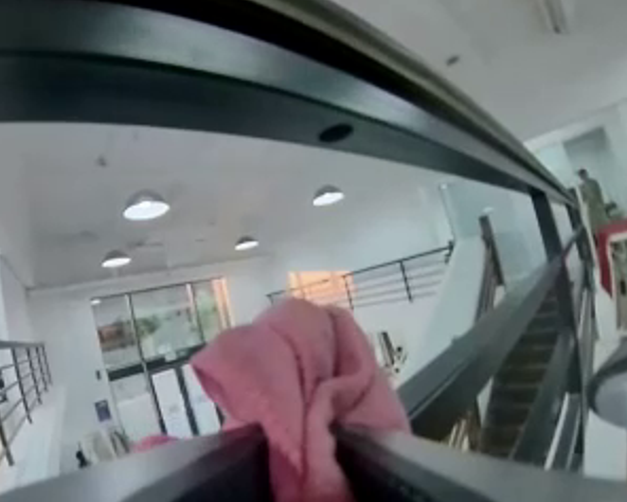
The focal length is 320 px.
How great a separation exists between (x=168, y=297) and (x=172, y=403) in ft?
8.065

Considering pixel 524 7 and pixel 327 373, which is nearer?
pixel 327 373

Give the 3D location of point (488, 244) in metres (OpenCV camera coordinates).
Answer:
(2.531, -0.110, 4.362)

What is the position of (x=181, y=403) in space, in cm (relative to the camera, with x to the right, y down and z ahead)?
(-300.1, 349.1, 644.5)

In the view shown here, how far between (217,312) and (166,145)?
17.423ft

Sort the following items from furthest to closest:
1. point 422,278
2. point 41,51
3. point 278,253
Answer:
point 278,253, point 422,278, point 41,51

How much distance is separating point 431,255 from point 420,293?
70.2 centimetres

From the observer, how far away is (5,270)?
3058mm

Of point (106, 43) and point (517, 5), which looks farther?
point (517, 5)

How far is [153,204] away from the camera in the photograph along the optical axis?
122.42 inches

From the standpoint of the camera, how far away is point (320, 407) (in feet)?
0.339

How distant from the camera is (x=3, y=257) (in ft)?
9.684

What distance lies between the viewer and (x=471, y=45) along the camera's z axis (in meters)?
3.102

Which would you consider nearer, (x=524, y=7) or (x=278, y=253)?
(x=524, y=7)

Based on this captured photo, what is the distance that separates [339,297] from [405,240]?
5.941 feet

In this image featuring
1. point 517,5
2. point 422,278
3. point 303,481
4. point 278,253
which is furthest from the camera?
point 278,253

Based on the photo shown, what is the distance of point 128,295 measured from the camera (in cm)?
623.4

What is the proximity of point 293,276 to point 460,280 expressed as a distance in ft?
14.599

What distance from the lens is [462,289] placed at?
360.0 centimetres

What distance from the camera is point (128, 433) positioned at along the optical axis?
17.487ft

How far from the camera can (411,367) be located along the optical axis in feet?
8.715

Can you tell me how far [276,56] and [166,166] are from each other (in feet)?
14.004

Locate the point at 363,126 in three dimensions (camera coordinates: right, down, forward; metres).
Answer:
(0.028, -0.071, 0.175)
